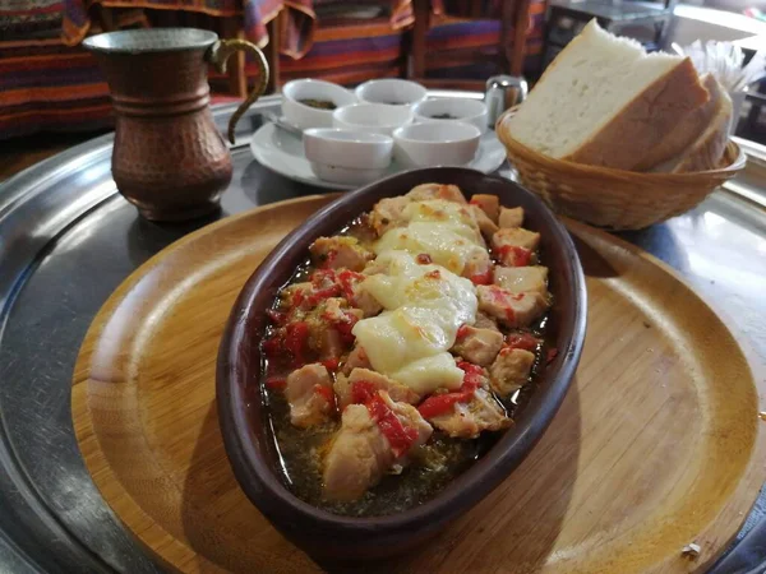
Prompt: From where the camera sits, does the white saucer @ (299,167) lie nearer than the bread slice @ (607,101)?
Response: No

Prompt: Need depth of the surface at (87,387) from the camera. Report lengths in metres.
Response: 0.476m

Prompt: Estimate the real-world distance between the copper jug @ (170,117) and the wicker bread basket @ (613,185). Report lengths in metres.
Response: 0.297m

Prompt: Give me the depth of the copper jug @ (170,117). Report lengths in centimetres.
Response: 60.8cm

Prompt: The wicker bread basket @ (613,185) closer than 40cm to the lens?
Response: No

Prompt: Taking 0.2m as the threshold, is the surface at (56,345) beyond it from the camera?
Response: Yes

